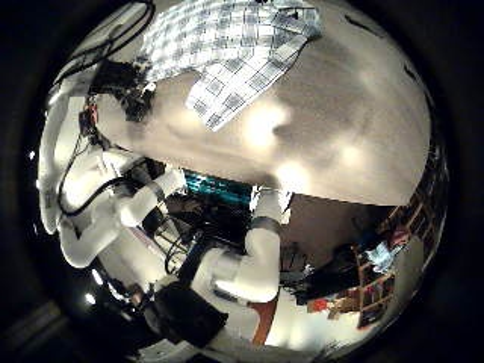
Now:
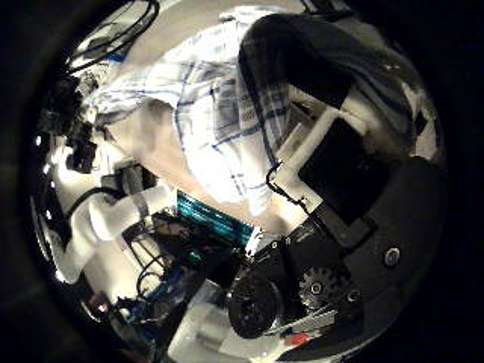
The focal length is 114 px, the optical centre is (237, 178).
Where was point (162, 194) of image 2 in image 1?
[172, 177]
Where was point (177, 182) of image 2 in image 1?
[180, 160]
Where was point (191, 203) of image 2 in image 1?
[198, 180]
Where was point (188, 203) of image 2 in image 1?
[195, 180]
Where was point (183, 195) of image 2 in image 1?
[190, 175]
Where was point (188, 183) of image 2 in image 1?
[190, 161]
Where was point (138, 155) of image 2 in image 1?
[144, 150]
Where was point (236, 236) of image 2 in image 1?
[240, 200]
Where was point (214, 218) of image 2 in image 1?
[219, 188]
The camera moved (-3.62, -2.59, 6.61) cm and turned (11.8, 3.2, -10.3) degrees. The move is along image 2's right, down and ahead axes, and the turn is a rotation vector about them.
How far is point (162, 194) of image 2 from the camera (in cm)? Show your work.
Match in image 1: (172, 177)
Lens distortion: too large to triangulate
Estimated depth ≈ 39.1 cm
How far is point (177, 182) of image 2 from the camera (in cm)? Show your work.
Match in image 1: (180, 160)
Lens distortion: small
With the camera's turn undone = (180, 160) rotated by (-11.8, -3.2, 10.3) degrees = (175, 173)
Shift in y = 173 − 182 = -9 px, too small to triangulate
Estimated depth ≈ 28.9 cm
